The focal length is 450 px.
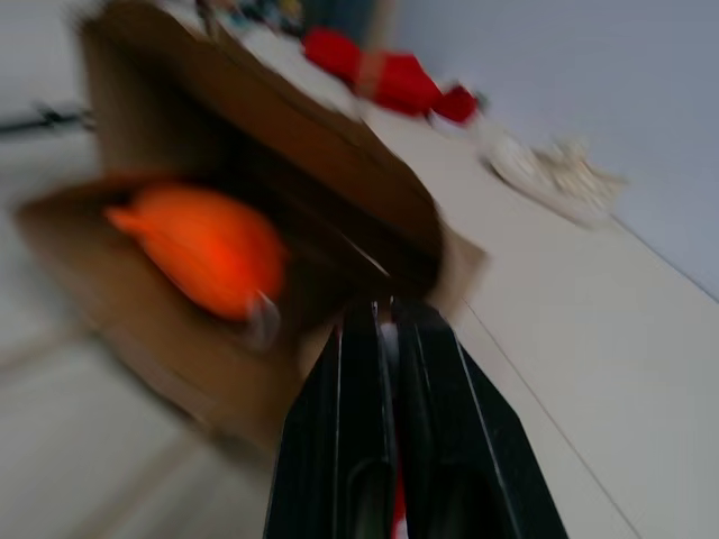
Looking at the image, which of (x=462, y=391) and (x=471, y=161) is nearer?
(x=462, y=391)

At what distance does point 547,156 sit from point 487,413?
1.958 feet

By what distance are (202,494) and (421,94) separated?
646 millimetres

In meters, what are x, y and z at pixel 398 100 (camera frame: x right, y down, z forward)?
(0.069, -0.261, 0.686)

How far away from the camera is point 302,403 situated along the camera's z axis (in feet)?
0.210

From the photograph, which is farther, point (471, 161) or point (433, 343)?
point (471, 161)

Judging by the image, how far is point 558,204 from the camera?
567 millimetres

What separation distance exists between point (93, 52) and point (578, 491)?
0.315 meters

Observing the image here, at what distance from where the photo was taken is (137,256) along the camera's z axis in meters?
0.214

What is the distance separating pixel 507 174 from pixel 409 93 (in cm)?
21.3

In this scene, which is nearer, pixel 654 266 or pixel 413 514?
pixel 413 514

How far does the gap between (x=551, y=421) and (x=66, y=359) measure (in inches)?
10.59

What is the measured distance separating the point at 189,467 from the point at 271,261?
0.100m

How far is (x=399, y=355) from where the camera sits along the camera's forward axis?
74 mm

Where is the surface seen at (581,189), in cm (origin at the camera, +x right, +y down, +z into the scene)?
(29.0, -10.1, 56.2)

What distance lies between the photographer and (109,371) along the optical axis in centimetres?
20.4

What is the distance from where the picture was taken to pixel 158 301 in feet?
0.677

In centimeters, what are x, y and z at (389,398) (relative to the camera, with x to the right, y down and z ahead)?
(0.5, 1.8, 6.2)

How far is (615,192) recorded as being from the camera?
1.861 feet

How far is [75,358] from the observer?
0.204 m

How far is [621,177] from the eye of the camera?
0.568 m
